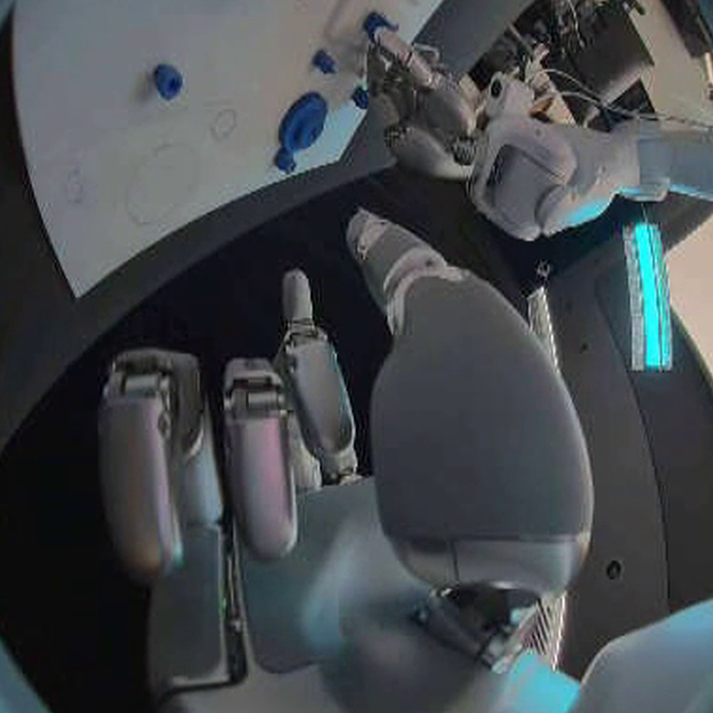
Prompt: camera to the spot at pixel <196, 96> distance pls
Give it in inches.
Response: 4.3

Prompt: camera to the spot at pixel <279, 145> distance pls
Give it in inches.
Response: 9.0

Prompt: camera to the spot at pixel <546, 296> distance pls
Give it in inches.
Response: 85.0

Prompt: camera to the spot at pixel <262, 183> distance pls
Give it in inches.
Response: 10.1

